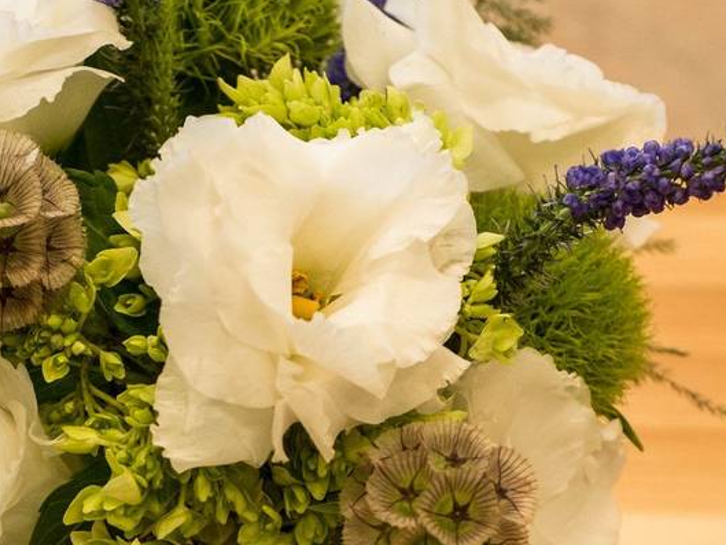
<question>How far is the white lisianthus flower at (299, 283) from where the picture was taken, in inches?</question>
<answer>18 in</answer>
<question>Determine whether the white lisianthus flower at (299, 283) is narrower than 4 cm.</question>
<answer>No</answer>
